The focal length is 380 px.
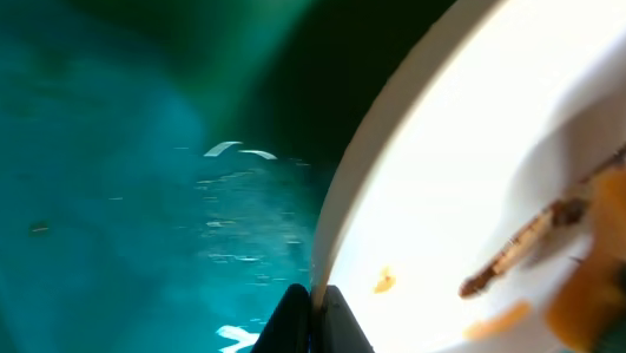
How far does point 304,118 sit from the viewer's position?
13.9 centimetres

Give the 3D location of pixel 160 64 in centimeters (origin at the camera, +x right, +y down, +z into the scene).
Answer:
(-4.8, -3.5, 11.9)

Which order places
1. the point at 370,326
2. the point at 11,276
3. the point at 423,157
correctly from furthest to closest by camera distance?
the point at 11,276
the point at 370,326
the point at 423,157

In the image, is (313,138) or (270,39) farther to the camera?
(313,138)

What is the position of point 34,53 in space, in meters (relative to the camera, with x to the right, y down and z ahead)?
(-0.081, -0.036, 0.110)

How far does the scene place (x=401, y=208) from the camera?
102 millimetres

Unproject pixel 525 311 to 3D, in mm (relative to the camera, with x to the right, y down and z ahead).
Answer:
(80, 51, 145)

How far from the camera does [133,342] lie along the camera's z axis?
169 mm

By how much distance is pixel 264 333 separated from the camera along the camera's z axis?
0.069 metres

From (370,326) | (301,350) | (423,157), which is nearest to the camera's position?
(301,350)

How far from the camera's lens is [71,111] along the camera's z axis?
0.120 meters

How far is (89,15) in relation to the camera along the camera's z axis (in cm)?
10.8

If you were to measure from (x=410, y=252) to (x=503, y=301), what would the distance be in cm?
5.4

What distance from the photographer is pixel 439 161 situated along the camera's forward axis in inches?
3.93

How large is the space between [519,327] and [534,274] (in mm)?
26

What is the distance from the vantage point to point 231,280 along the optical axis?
166mm

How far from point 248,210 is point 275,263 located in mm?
30

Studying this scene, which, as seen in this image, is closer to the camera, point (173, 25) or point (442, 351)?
point (173, 25)

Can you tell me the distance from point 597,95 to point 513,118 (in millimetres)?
35

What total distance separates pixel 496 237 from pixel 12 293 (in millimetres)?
174

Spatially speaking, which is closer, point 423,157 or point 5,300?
point 423,157

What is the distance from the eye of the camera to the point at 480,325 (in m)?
0.141
